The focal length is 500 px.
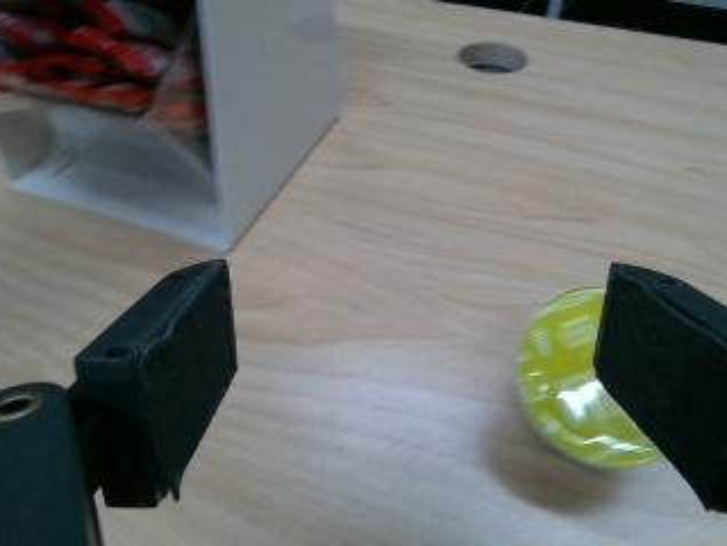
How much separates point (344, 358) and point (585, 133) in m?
0.204

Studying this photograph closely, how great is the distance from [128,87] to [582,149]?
23.3 centimetres

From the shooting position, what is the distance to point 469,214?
24.4 cm

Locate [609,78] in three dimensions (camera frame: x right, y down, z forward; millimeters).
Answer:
(167, -132, 329)

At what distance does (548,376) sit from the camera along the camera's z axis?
14.4 cm

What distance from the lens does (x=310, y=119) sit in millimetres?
268

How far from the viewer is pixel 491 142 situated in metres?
0.283

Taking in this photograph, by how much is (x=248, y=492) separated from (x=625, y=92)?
1.057ft

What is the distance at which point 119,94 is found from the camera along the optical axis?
15.9cm

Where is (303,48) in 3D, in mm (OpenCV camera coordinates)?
(-29, -110, 241)

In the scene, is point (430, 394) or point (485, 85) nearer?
point (430, 394)

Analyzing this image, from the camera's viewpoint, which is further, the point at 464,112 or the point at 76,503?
the point at 464,112

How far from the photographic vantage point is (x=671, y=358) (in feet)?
0.246

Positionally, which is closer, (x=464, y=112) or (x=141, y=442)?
(x=141, y=442)

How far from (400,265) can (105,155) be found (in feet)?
0.588

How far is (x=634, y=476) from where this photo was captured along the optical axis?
160 mm

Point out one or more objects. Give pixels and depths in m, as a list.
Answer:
- red wrappers (64, 53): 0.161 m
- loose capsule (562, 381): 0.144 m

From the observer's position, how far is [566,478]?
0.160 m
